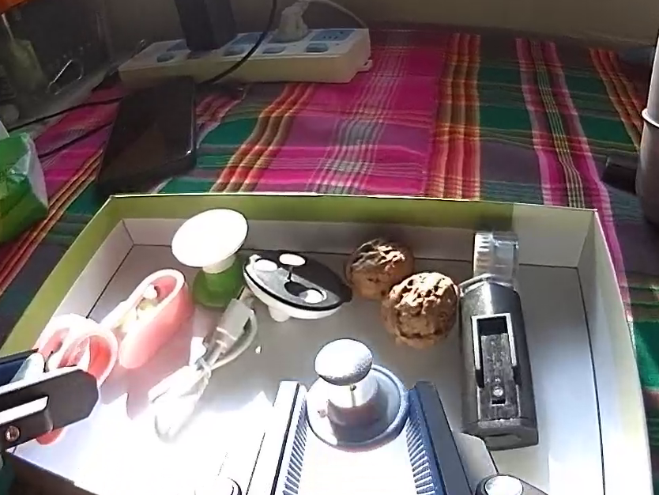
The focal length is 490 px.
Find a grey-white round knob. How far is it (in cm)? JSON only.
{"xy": [344, 363], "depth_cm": 10.6}
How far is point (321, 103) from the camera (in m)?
0.357
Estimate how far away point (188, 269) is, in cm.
23.8
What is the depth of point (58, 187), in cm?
32.5
